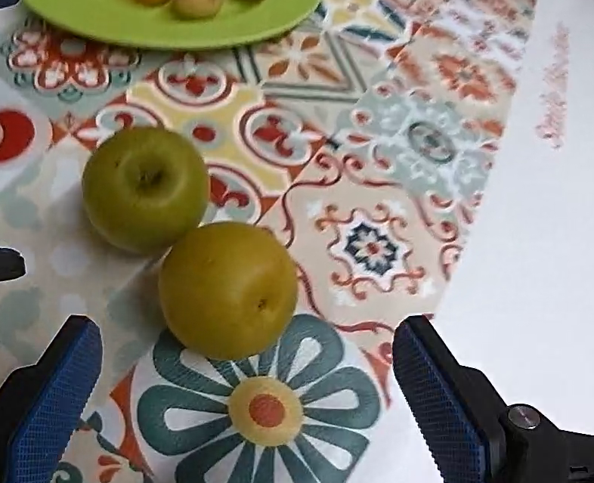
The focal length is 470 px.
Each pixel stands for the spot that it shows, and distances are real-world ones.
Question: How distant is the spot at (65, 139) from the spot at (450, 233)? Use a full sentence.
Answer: The 3D distance between the spot at (450, 233) and the spot at (65, 139) comes to 8 inches.

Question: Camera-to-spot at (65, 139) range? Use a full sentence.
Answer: The z-distance from the camera to the spot at (65, 139) is 8 inches.

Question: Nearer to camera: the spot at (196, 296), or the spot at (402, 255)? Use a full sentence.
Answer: Between the spot at (196, 296) and the spot at (402, 255), the one more in the foreground is the spot at (196, 296).

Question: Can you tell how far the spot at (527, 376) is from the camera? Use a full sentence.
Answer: The camera depth at the spot at (527, 376) is 8 inches.

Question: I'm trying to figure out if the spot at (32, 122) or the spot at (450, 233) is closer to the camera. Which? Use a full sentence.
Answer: Comparing the spot at (32, 122) and the spot at (450, 233), the smaller distance from the camera belongs to the spot at (32, 122).

